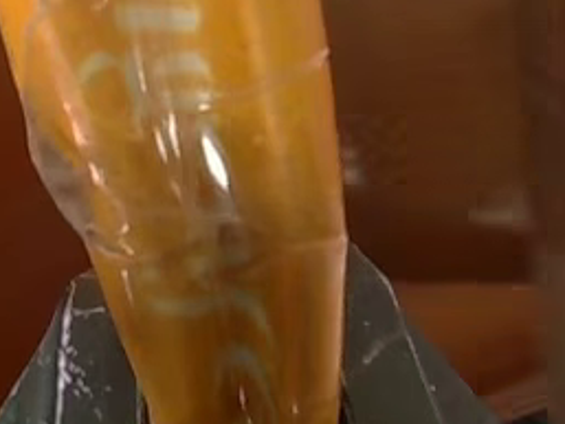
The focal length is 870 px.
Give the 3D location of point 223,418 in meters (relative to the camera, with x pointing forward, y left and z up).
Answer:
(0.062, 0.004, -0.015)

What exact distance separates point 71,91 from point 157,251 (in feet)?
0.041

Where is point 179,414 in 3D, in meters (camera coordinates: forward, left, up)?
(0.062, 0.007, -0.015)

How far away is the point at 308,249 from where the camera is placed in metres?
0.063

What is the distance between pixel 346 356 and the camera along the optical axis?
0.233ft

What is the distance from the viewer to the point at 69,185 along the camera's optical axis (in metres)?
0.061

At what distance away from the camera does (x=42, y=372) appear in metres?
0.069

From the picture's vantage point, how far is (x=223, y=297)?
0.060 metres

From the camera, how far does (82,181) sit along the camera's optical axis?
0.198 ft

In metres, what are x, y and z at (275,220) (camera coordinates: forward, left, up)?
(0.061, 0.001, -0.001)

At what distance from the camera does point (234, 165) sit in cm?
6.0

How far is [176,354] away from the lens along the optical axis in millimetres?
60

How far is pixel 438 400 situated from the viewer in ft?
0.221

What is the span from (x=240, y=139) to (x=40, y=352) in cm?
2.7
